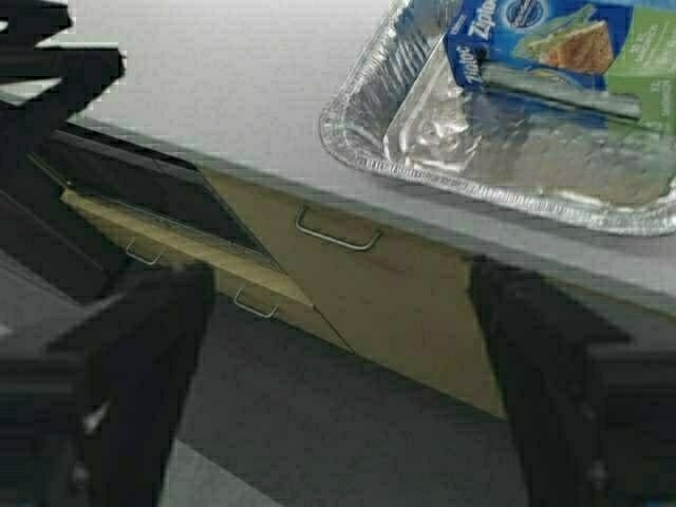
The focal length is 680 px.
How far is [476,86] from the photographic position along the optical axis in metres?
0.58

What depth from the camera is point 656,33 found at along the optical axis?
0.49 meters

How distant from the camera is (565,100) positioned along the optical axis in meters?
0.53

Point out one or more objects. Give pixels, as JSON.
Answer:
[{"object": "tray", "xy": [475, 148]}]

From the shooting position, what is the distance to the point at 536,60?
52.2 centimetres

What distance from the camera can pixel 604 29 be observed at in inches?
19.98

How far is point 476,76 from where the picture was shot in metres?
0.57
